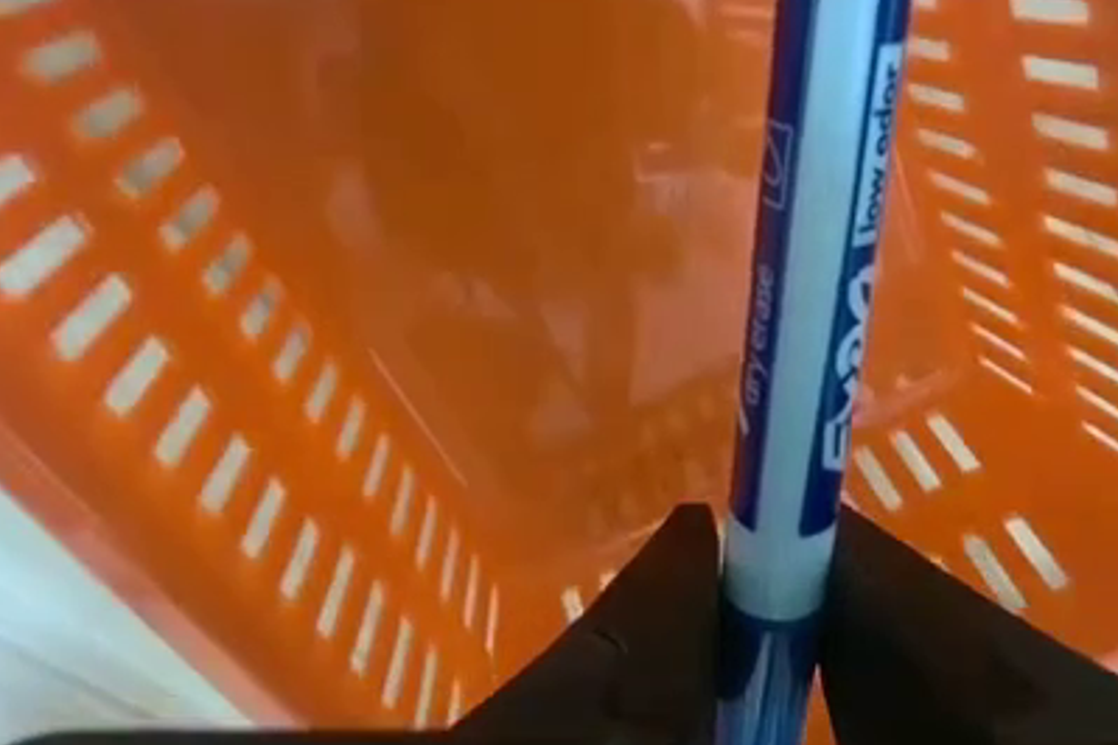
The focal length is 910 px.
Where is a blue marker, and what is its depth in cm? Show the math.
Pixel: (794, 292)
Edges: (742, 363), (859, 374)
Apparent size = sqrt((859 - 742)^2 + (374 - 363)^2) = 118 px
True size: about 1.0 cm
Depth = focal length * true size / apparent size = 910 * 1.0 / 118 = 7.7 cm
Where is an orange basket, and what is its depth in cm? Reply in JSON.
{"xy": [270, 149], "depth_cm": 12.1}
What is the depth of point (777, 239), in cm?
7.5
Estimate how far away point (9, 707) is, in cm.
15.5
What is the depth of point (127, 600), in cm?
8.7
